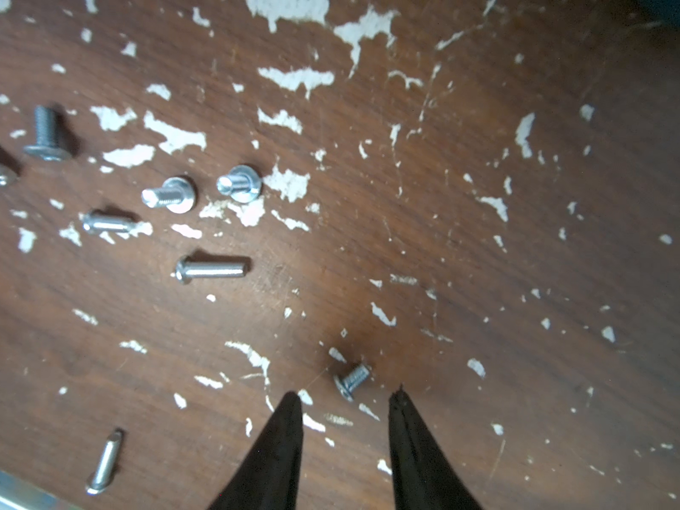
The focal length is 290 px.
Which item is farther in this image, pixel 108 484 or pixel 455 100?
pixel 108 484

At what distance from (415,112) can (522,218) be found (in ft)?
0.163

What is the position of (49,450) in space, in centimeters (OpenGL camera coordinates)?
(-13.1, -8.2, -13.2)

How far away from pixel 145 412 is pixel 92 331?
0.126 ft

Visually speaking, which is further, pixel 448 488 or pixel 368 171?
pixel 368 171

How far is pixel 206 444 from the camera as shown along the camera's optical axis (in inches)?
4.94

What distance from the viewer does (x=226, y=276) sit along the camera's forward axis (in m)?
0.103

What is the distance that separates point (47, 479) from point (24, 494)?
16 mm

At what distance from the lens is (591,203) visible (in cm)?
9.4

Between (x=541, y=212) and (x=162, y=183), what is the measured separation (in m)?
0.132

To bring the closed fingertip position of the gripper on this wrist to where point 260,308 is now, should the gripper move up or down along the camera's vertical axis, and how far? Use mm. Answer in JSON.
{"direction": "up", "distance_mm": 29}

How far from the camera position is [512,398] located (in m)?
0.112

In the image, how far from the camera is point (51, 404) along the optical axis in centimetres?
12.6

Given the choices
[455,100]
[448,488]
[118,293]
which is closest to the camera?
[448,488]

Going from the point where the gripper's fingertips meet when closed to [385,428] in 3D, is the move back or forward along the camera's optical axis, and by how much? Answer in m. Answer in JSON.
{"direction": "forward", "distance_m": 0.022}

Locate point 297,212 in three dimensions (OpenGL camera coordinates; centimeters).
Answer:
(-1.5, 1.4, -10.1)

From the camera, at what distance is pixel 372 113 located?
93 mm

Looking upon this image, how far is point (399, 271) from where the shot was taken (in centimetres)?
10.3

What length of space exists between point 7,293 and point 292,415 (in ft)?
0.411

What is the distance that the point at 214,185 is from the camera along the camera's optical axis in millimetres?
101

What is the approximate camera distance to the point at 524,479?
12.0 cm

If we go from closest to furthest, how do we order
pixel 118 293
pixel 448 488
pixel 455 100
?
1. pixel 448 488
2. pixel 455 100
3. pixel 118 293

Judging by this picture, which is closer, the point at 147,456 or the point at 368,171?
the point at 368,171

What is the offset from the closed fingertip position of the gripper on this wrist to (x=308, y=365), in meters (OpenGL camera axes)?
(-0.014, 0.008, -0.018)

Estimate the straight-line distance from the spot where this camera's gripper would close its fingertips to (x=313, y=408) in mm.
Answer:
27

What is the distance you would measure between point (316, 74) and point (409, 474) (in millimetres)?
107

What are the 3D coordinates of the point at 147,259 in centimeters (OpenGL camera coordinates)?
(-7.3, -0.1, -10.8)
